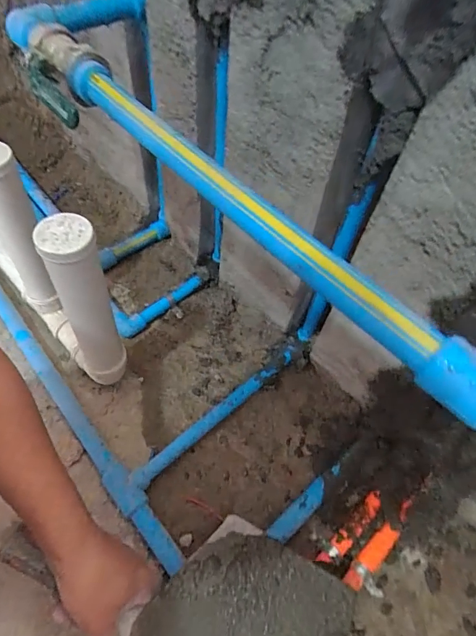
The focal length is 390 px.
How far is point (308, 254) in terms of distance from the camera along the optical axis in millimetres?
240

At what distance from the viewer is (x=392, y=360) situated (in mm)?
459

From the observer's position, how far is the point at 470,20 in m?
0.241

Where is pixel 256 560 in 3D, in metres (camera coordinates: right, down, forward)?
(0.019, 0.244, 0.388)

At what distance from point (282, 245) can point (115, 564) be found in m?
0.315

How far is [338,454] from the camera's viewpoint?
1.760 feet

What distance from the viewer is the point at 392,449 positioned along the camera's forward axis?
0.534 metres

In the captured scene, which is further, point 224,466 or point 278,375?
point 278,375

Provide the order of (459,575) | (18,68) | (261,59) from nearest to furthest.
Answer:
(261,59) → (459,575) → (18,68)

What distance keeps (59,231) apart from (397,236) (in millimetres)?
310

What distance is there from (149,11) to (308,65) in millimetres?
225

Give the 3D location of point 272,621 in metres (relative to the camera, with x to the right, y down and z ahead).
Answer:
(0.033, 0.289, 0.367)

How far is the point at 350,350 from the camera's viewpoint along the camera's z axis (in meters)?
0.511

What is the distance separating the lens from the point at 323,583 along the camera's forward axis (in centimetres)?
38.6

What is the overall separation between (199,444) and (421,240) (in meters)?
0.389

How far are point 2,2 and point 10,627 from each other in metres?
0.931

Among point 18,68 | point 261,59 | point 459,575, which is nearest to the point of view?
point 261,59

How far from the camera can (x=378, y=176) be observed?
35.7cm

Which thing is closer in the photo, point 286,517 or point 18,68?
point 286,517

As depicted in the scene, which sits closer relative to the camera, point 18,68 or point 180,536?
point 180,536

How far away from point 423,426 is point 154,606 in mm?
359

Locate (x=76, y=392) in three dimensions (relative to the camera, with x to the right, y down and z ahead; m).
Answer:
(-0.244, 0.113, 0.580)

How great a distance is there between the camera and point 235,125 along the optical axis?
17.23 inches
